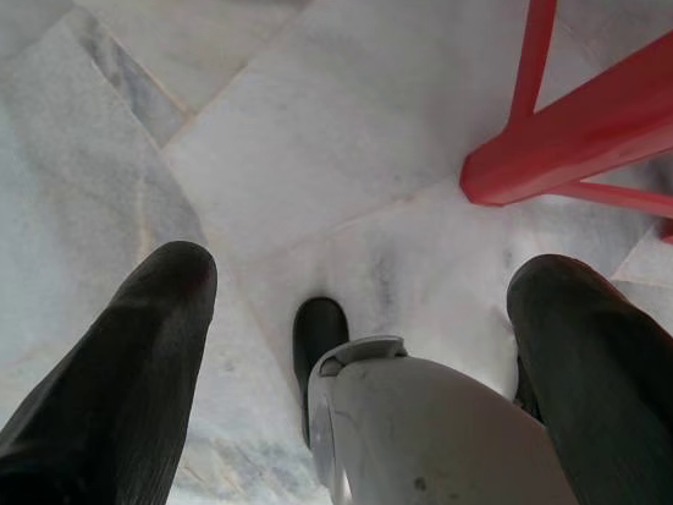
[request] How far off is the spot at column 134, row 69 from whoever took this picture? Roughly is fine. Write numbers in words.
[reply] Sixty-two centimetres
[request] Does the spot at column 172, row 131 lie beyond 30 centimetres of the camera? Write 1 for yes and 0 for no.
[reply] 1
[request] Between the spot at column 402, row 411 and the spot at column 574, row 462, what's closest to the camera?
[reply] The spot at column 574, row 462
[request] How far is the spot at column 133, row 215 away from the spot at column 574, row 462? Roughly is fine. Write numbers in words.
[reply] Sixty-one centimetres
